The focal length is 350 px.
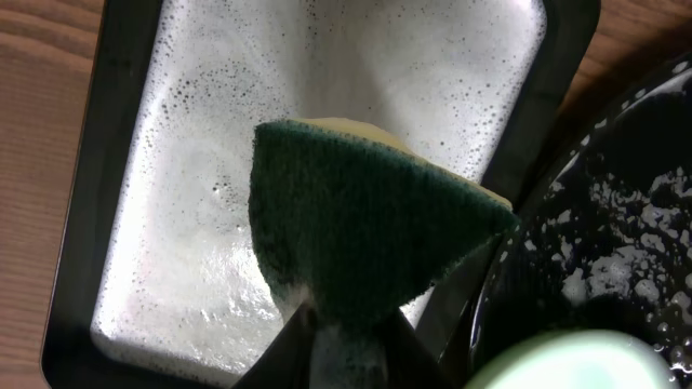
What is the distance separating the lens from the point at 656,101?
0.187 meters

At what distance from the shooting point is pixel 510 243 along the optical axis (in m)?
0.196

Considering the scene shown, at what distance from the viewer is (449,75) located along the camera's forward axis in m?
0.177

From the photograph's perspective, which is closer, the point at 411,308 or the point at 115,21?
the point at 115,21

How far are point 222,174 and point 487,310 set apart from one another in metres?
0.165

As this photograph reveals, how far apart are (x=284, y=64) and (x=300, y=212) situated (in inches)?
4.27

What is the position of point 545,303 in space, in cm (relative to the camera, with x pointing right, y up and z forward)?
(11.7, -6.4, 20.8)

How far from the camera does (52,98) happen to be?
0.589ft

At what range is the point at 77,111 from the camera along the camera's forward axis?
0.182 metres

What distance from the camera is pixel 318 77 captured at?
0.174 m

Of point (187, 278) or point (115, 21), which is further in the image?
point (187, 278)

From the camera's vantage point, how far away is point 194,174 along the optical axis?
0.595 ft

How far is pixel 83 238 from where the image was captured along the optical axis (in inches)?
6.58

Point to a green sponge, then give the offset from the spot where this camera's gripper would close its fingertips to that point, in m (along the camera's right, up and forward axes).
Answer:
(368, 216), offset (0.005, 0.029, -0.014)

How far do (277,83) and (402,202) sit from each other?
0.120 metres

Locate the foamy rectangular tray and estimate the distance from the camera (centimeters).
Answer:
[205, 226], 18.8 centimeters

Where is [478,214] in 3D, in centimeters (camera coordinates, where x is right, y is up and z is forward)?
(2.9, -0.4, 7.9)

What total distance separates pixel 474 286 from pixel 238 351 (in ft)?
0.463
